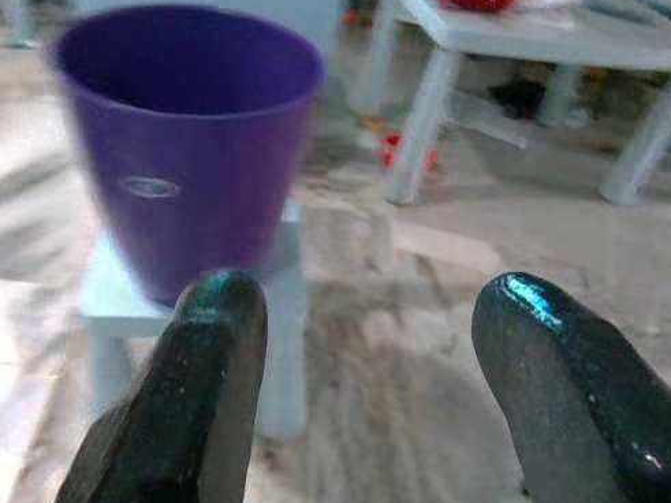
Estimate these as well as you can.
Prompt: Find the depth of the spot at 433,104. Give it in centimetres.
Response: 124.4 cm

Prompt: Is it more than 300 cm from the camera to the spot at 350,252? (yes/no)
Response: no

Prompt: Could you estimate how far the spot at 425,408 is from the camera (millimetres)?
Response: 985 mm

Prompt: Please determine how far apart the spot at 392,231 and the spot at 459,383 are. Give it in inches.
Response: 17.2 in

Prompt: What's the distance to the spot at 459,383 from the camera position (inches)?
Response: 40.7 in

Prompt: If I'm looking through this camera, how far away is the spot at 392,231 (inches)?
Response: 52.8 in

